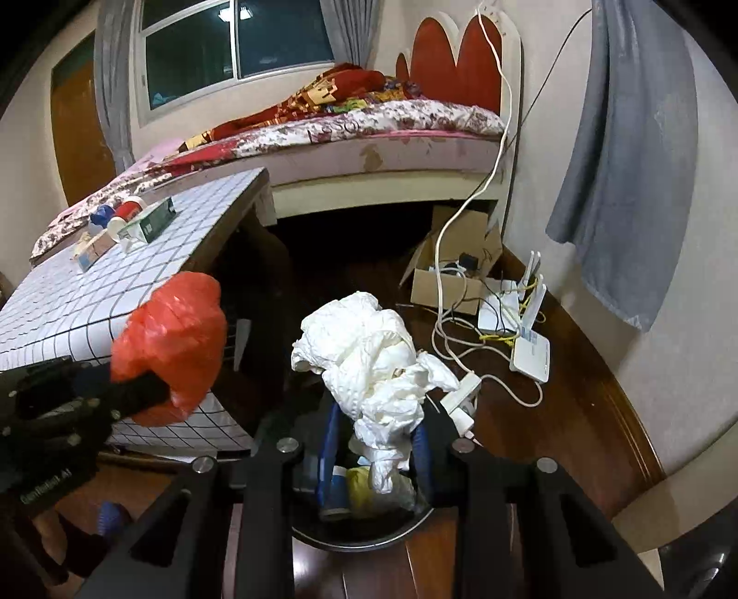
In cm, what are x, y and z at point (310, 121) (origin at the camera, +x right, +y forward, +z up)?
(-16.9, 63.6, 54.4)

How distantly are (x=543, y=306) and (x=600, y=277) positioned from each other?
419mm

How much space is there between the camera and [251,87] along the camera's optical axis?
1.408 metres

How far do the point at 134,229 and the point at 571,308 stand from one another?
0.964 metres

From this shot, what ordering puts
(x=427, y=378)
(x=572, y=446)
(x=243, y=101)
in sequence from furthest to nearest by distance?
(x=243, y=101) → (x=572, y=446) → (x=427, y=378)

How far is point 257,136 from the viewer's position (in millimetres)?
597

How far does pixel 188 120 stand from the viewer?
4.635 ft

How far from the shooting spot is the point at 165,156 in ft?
3.504

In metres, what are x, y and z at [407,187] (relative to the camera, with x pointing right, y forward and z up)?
(0.102, 0.751, 0.373)

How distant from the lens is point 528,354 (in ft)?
2.015

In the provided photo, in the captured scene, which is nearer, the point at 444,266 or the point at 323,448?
the point at 323,448

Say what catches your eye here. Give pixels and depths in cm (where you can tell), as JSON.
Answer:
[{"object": "red bag", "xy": [173, 341], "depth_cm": 11.3}, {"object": "bed", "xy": [369, 134], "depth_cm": 63.3}, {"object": "cardboard box", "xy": [455, 272]}, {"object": "green carton", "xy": [150, 224], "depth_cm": 31.1}]

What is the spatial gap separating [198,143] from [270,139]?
37.66 inches

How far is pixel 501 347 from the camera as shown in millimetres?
680

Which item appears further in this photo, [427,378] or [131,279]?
[131,279]

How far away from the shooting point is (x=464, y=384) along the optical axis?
1.765 ft

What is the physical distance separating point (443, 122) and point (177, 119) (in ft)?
6.847

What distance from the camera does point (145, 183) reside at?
558 mm
